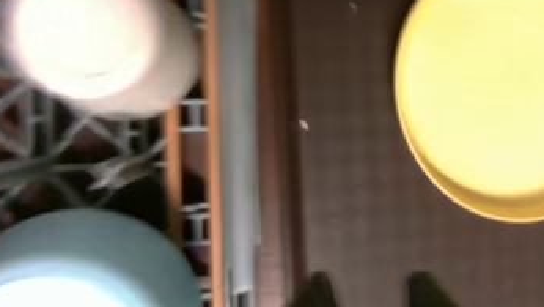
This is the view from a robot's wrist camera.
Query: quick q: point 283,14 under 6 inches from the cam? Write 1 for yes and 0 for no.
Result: 0
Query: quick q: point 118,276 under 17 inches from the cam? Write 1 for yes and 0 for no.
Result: 1
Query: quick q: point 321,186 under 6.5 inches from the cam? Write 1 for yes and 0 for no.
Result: 0
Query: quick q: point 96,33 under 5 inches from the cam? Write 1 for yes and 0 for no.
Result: 0
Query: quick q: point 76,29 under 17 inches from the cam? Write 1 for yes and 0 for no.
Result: 1
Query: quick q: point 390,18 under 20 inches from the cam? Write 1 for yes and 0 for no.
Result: 1
